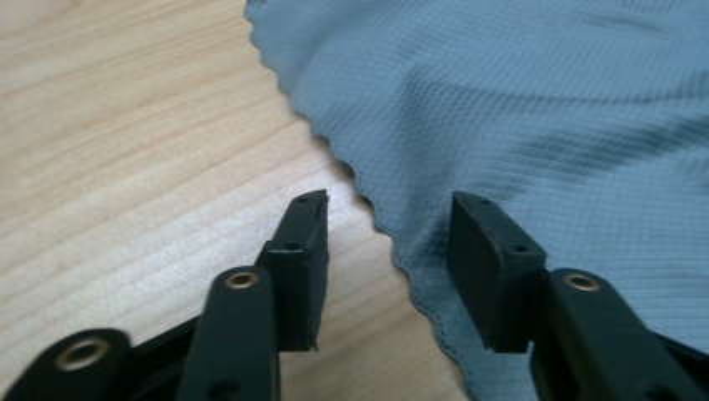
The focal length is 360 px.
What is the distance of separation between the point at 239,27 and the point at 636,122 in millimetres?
160

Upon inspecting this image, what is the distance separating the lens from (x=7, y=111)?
0.411ft

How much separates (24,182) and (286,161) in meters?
0.08

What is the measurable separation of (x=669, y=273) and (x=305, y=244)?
104 mm

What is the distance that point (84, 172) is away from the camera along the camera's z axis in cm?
11.7

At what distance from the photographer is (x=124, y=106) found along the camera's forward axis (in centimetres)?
13.0

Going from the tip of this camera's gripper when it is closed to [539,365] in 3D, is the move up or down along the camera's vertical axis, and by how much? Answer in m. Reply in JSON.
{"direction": "down", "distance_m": 0.023}

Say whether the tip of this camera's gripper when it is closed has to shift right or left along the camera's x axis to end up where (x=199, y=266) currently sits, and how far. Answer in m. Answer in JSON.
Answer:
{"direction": "left", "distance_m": 0.055}

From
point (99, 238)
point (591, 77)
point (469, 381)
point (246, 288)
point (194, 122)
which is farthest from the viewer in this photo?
point (591, 77)

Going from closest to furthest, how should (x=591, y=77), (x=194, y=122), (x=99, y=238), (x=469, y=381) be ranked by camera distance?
(x=469, y=381) < (x=99, y=238) < (x=194, y=122) < (x=591, y=77)

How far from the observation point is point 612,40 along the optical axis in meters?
0.17

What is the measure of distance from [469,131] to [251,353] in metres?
0.10

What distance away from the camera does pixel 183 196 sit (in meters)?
0.12

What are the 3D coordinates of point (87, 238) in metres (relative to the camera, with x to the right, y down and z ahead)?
(-0.080, 0.011, 0.108)

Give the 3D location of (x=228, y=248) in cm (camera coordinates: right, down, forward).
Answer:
(-3.8, 1.4, 11.0)

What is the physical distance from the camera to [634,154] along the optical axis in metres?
0.13

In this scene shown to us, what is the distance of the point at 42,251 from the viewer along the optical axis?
106 millimetres

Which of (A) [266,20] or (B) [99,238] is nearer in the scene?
(B) [99,238]

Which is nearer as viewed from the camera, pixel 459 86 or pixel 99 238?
pixel 99 238

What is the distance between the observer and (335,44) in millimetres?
136

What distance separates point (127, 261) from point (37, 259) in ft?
0.08

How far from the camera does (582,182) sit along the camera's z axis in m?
0.12

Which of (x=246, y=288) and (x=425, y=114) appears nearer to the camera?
(x=246, y=288)

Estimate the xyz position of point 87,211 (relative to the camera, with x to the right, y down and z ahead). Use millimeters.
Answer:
(-83, 3, 112)

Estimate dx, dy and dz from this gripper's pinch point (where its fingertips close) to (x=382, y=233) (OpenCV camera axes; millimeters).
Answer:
(-2, 2, -6)

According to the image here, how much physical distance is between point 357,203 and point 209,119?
2.51 inches

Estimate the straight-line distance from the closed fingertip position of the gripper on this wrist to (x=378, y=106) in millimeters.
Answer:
41
